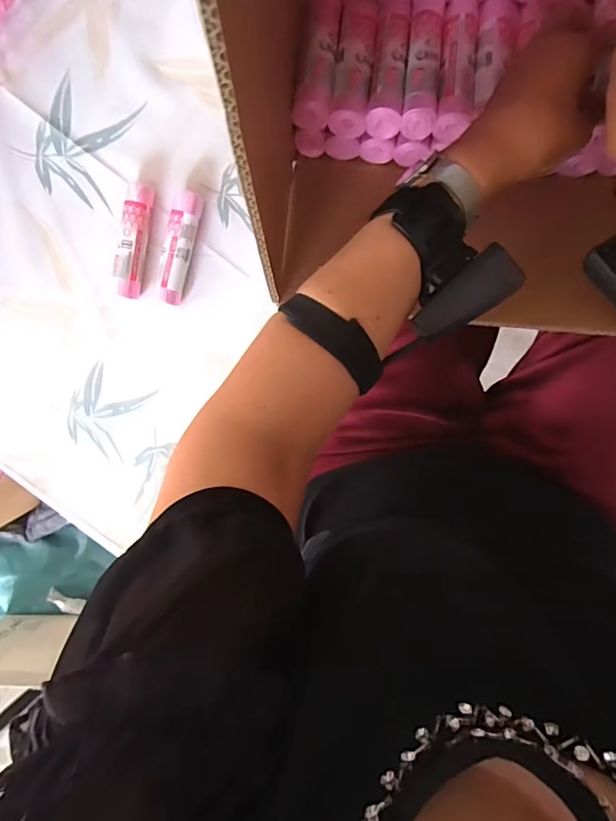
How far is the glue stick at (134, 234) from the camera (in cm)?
51.0
